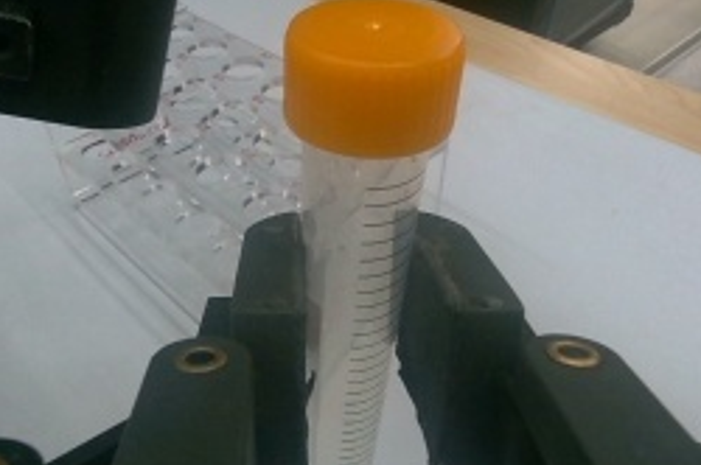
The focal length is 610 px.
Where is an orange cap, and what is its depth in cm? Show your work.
Position in the image: (371, 49)
Endpoints: (288, 71), (459, 86)
Apparent span = √((459 - 288)² + (86 - 71)²) = 172 px
Physical span ≈ 1.8 cm
Distance = focal length · physical span / apparent span = 610 · 1.8 / 172 = 6.4 cm
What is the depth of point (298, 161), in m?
0.198
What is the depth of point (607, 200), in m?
0.286
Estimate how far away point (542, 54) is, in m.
0.429
